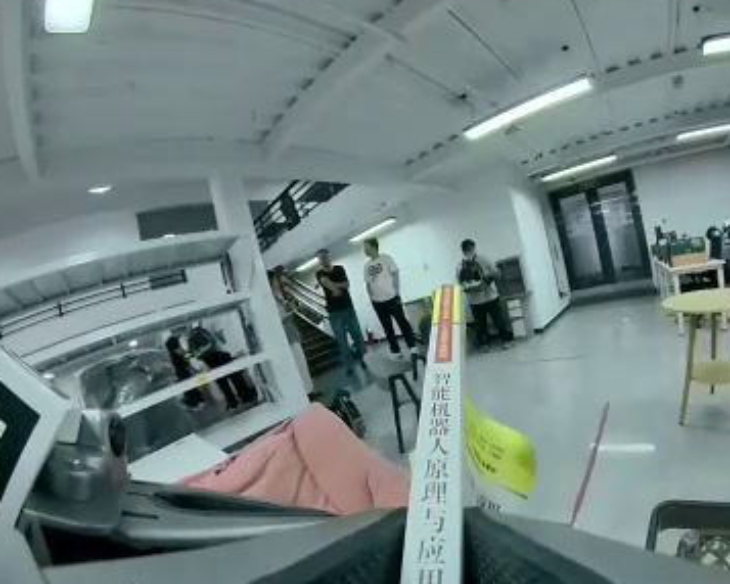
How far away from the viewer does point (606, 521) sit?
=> Around 2.6 ft
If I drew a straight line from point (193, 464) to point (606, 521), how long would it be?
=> Around 5.7 ft
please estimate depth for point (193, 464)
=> Around 3.5 ft
